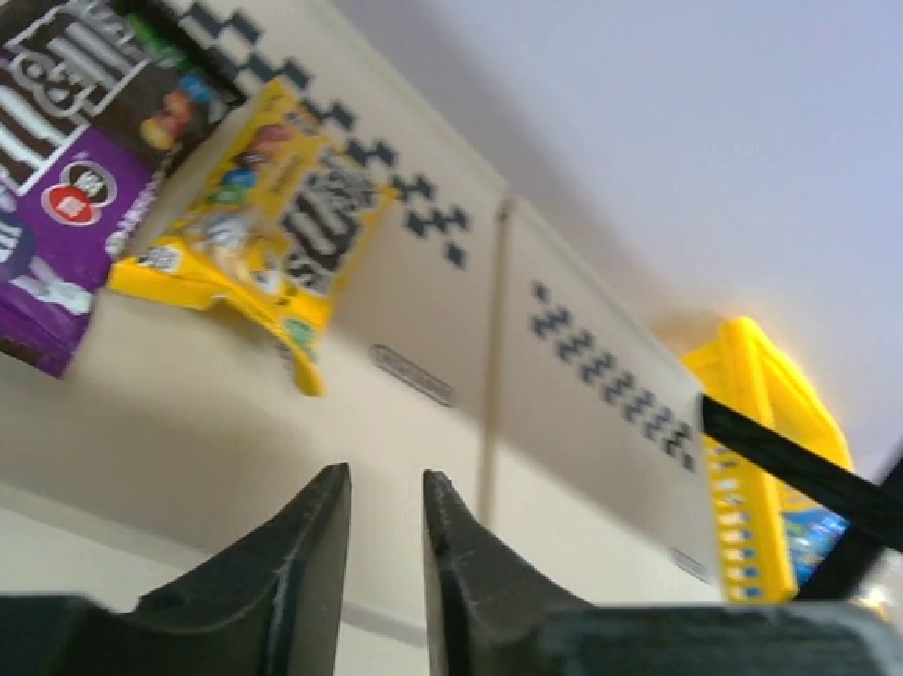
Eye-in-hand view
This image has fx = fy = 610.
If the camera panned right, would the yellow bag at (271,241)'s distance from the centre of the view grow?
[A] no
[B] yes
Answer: B
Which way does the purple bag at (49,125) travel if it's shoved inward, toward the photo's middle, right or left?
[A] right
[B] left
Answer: A
